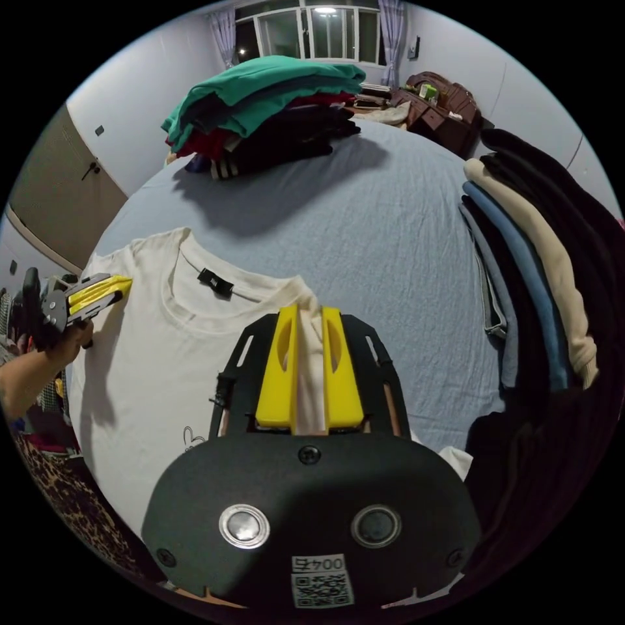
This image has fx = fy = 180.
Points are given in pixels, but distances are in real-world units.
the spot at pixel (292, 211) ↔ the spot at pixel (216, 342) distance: 20 cm
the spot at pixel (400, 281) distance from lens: 19 cm
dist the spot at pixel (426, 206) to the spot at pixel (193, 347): 39 cm
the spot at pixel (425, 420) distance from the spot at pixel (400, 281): 16 cm
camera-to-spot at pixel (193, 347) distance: 18 cm
